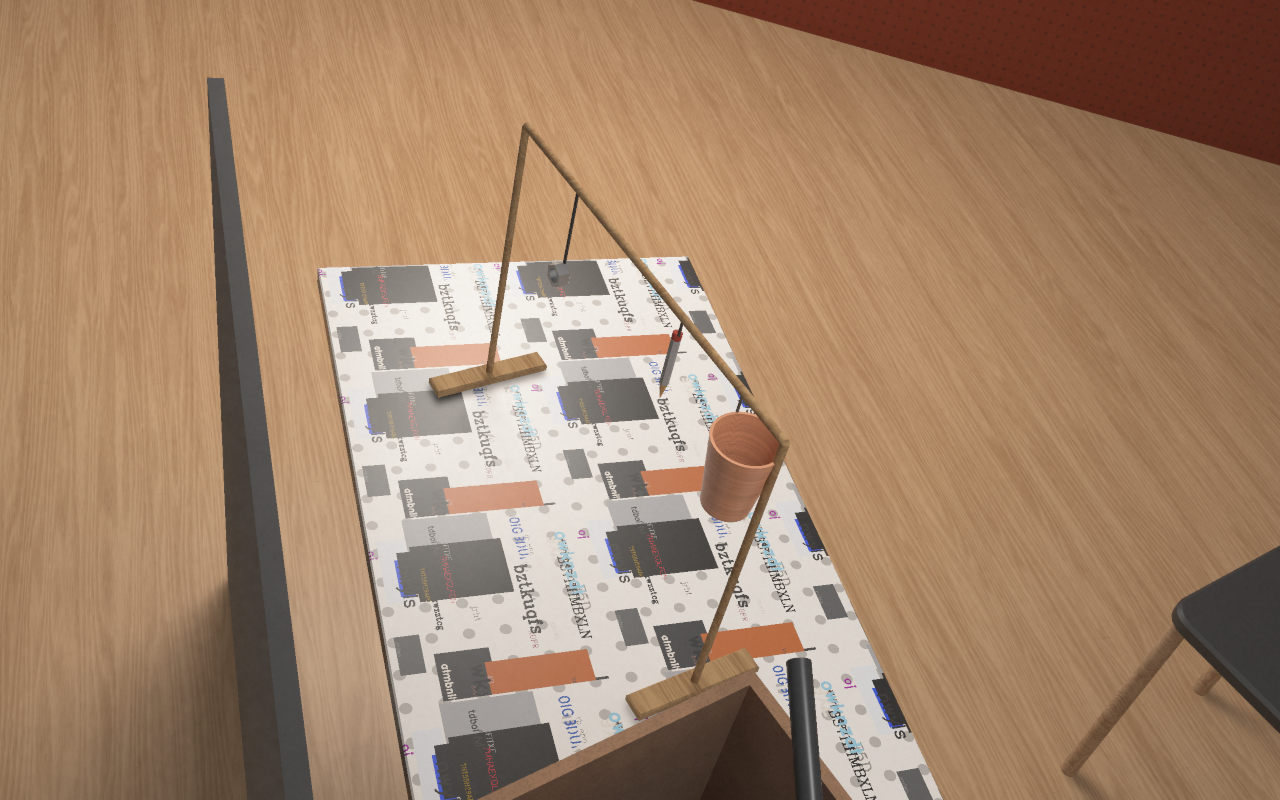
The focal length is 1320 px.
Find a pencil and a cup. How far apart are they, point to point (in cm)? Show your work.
Pencil: at (669, 361), depth: about 134.6 cm
Cup: at (731, 478), depth: about 122.9 cm
Gap across the image: about 12.5 cm
Depth gap = 134.6 - 122.9 = 11.7 cm
Straight-line distance = sqrt(gap across the image^2 + depth gap^2) = sqrt(12.5^2 + 11.7^2) = 17.1 cm
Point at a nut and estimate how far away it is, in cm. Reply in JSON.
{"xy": [558, 274], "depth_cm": 148.8}
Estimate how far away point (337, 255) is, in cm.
296.7
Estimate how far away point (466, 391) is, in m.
1.741
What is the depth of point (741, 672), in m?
1.488
